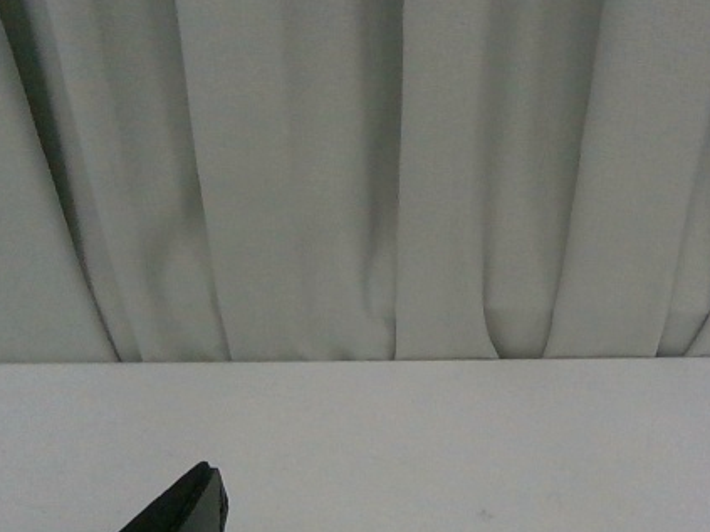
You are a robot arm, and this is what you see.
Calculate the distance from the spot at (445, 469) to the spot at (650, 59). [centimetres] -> 29.6 centimetres
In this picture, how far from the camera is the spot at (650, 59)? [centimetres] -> 39.8 centimetres
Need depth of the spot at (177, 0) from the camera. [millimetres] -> 421 millimetres
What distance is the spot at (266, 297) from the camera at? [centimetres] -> 54.2 centimetres
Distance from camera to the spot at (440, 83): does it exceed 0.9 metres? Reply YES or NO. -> NO
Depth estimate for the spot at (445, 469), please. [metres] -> 0.457 metres
